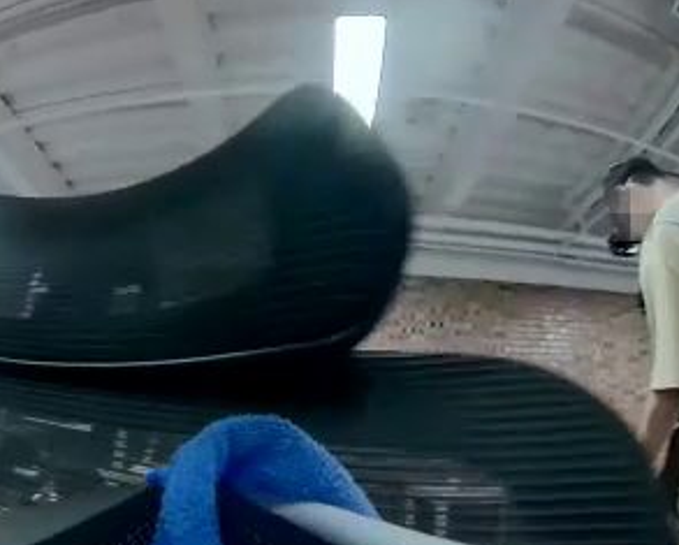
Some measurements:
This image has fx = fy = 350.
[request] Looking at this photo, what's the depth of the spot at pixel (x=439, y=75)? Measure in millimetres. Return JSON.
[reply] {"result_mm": 2144}
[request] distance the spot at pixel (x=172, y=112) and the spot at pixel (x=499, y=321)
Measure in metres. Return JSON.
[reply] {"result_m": 2.961}
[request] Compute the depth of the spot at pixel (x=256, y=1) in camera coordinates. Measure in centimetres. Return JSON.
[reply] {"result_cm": 159.5}
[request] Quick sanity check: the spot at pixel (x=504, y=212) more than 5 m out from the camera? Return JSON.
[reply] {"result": false}
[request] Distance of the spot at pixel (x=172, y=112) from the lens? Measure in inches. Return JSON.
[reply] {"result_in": 83.2}
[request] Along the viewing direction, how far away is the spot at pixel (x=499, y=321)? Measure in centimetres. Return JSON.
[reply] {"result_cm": 303.3}
